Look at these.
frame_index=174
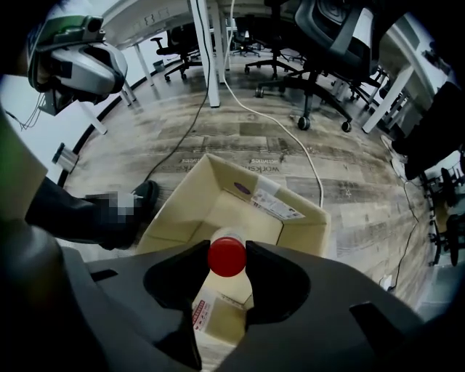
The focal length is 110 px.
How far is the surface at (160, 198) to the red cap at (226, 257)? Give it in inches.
around 15.0 inches

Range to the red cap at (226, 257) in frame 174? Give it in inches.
around 3.3 inches

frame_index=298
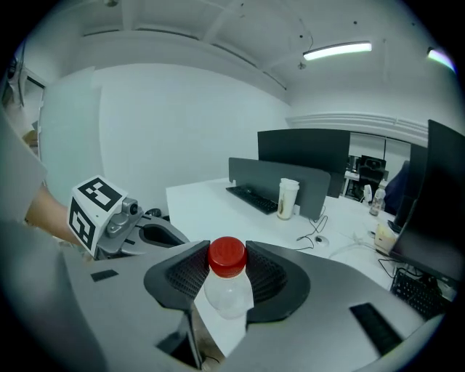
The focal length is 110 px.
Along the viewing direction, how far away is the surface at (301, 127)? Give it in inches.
around 92.7 inches

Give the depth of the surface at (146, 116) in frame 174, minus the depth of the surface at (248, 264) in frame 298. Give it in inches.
20.8 inches

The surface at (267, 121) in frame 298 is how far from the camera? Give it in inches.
around 84.9 inches

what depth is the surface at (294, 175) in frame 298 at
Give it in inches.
around 19.6 inches

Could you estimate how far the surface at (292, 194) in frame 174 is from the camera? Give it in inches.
around 7.1 inches

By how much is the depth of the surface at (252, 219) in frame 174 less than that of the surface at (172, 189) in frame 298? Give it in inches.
23.6 inches

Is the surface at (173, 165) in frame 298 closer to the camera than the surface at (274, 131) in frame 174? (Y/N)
N

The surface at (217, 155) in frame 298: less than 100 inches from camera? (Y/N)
Y

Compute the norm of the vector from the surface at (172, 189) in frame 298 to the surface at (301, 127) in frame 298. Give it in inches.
around 123.9 inches

